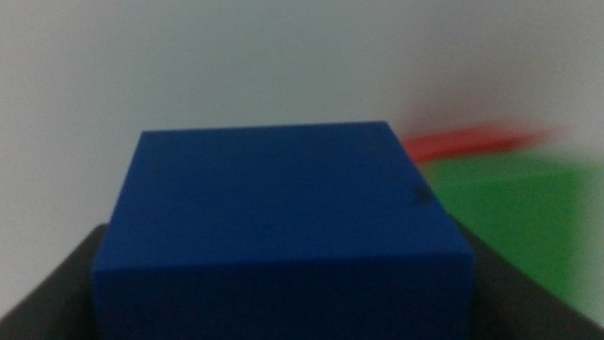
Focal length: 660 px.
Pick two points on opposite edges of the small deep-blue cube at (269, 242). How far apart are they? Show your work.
Physical size ≈ 5.5 cm
Edge pixels: (103, 242), (463, 242)
Size in pixels = 463 - 103 = 360 px
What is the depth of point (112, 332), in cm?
9.4
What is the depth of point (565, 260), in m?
0.213
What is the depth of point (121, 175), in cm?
29.2
